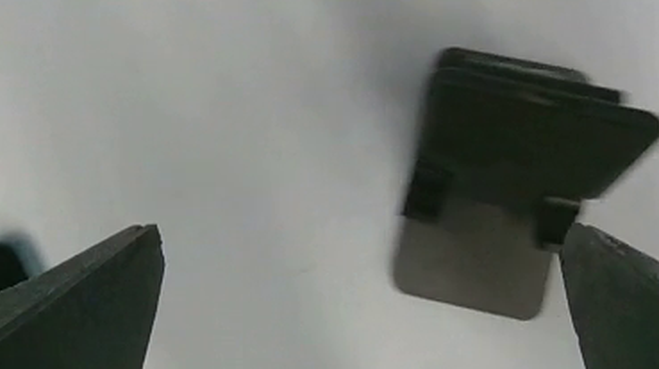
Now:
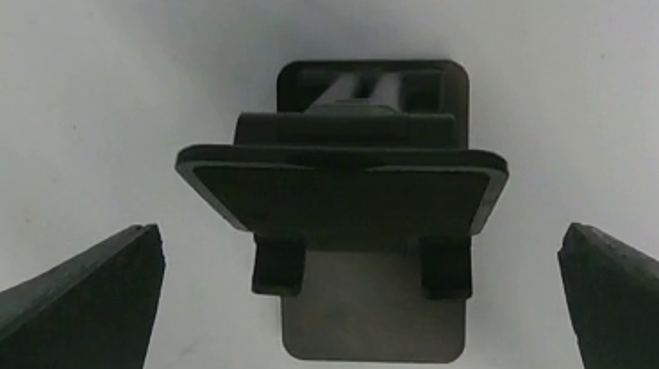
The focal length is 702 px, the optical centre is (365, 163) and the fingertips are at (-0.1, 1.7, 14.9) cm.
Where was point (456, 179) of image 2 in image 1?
[622, 127]
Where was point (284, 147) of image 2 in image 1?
[513, 82]
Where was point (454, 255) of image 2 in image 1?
[565, 217]
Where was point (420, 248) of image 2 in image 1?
[537, 206]
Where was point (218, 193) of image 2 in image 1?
[434, 115]
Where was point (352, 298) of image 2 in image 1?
[456, 247]
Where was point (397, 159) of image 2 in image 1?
[592, 106]
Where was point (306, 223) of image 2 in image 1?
[467, 160]
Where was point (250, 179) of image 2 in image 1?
[469, 104]
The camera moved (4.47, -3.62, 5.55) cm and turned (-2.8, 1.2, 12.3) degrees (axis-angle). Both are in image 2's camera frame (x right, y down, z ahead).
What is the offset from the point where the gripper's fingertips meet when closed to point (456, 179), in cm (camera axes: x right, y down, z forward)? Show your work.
In image 1: (622, 127)
Lens distortion: small
Without the rotation = (622, 127) rotated by (2.8, -1.2, -12.3) degrees = (590, 41)
Disparity in y = 41 - 179 = -138 px
Pixels from centre = 41 - 163 = -122 px
Depth = (focal length * move down - pixels from centre * move ahead) / disparity = (702 * (-3.62) - (-122) * 5.55) / (-138) = (-2541.24 - (-677.1)) / (-138) = -1864.14 / (-138) = 13.5 cm
Right of the camera = (x - centre x) * depth / focal length = (456 - 365) * 13.5 / 702 = 1.8 cm
Down from the camera = (y - centre y) * depth / focal length = (179 - 163) * 13.5 / 702 = 0.3 cm
Offset = (right, down, depth) - fingertips = (1.8, 0.3, 13.5) - (-0.1, 1.7, 14.9) = (1.9, -1.4, -1.4) cm
Would closing now pinch that exact spot? no
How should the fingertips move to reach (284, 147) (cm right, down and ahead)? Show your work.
In image 1: (513, 82)
Lens distortion: small
Without the rotation = (513, 82) rotated by (2.8, -1.2, -12.3) degrees = (475, 19)
Disparity in x = 475 - 284 = 191 px
Pixels from centre = 475 - 365 = 110 px
Depth = (focal length * move right - pixels from centre * move ahead) / disparity = (702 * 4.47 - 110 * 5.55) / 191 = (3137.94 - 610.5) / 191 = 2527.44 / 191 = 13.2 cm
Right of the camera = (x - centre x) * depth / focal length = (284 - 365) * 13.2 / 702 = -1.5 cm
Down from the camera = (y - centre y) * depth / focal length = (147 - 163) * 13.2 / 702 = -0.3 cm
Offset = (right, down, depth) - fingertips = (-1.5, -0.3, 13.2) - (-0.1, 1.7, 14.9) = (-1.4, -2.0, -1.7) cm
Would closing now pinch that exact spot? no
